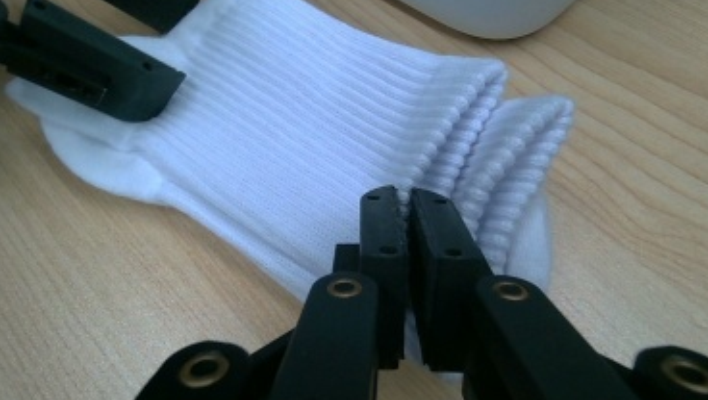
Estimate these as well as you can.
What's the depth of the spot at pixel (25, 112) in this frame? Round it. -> Around 16 centimetres
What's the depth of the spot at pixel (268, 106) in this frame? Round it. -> Around 14 centimetres
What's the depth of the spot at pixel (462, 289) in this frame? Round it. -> Around 7 centimetres
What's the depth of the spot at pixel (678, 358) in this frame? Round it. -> Around 6 centimetres
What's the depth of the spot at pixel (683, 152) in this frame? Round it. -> Around 13 centimetres
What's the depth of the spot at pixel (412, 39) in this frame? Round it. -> Around 16 centimetres
